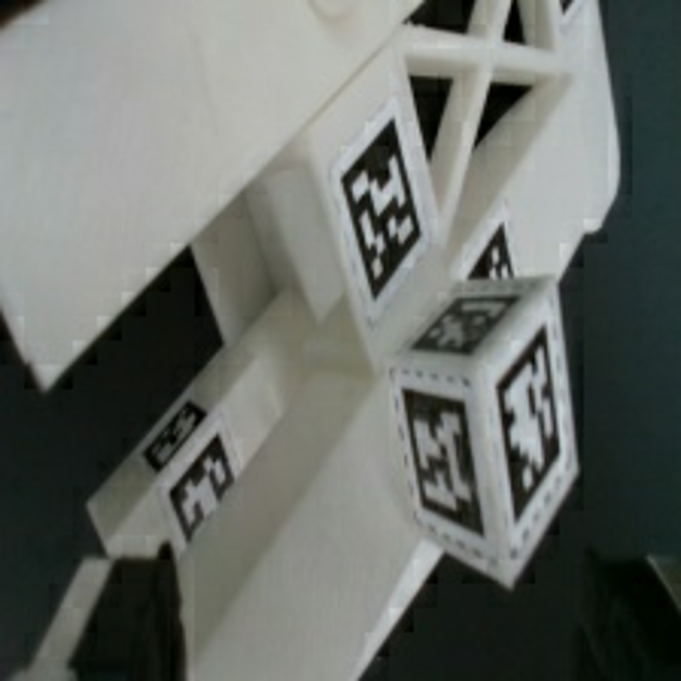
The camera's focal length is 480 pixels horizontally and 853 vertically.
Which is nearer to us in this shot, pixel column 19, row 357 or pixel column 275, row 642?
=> pixel column 275, row 642
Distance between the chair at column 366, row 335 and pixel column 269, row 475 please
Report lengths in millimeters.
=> about 31mm
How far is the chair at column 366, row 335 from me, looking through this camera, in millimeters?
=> about 116mm
